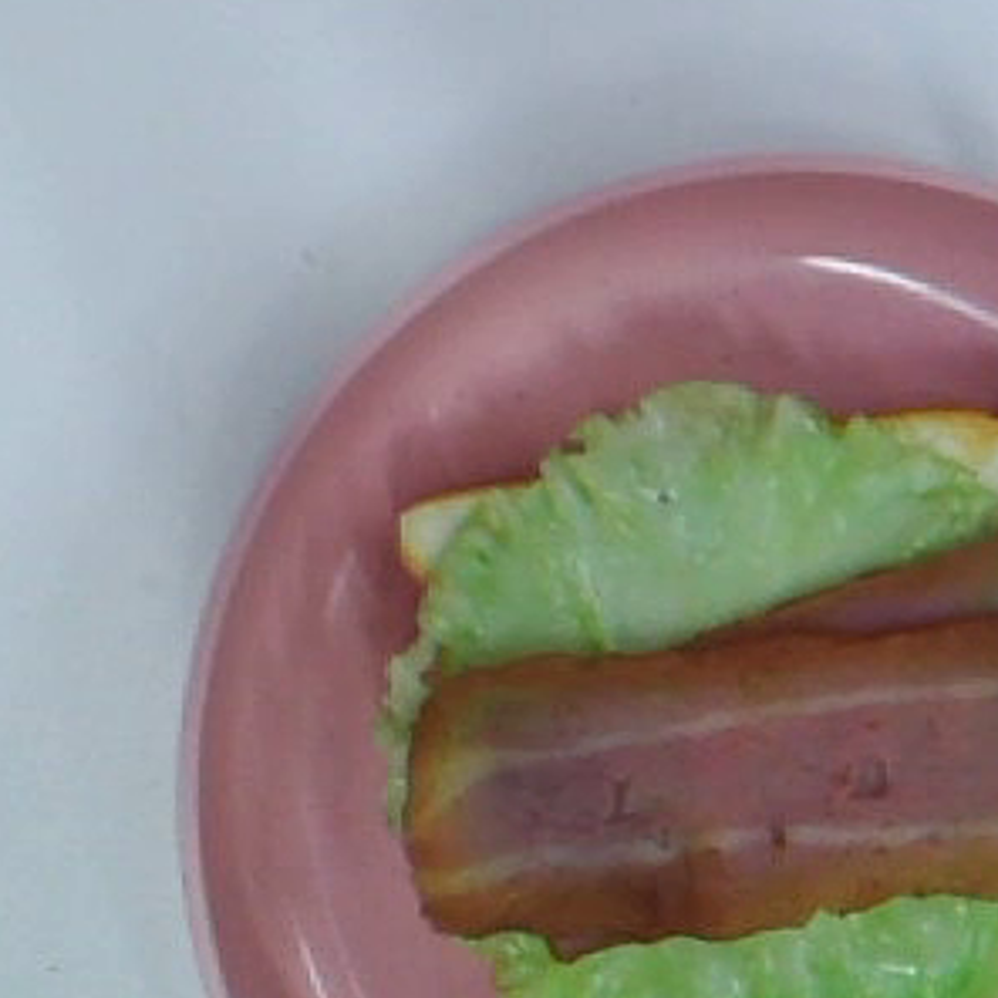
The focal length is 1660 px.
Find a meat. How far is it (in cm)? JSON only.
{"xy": [713, 790], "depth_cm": 26.3}
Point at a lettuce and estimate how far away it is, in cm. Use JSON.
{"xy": [696, 507], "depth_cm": 27.4}
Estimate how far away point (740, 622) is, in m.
0.271
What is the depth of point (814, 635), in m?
0.269
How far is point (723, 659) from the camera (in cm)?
26.7
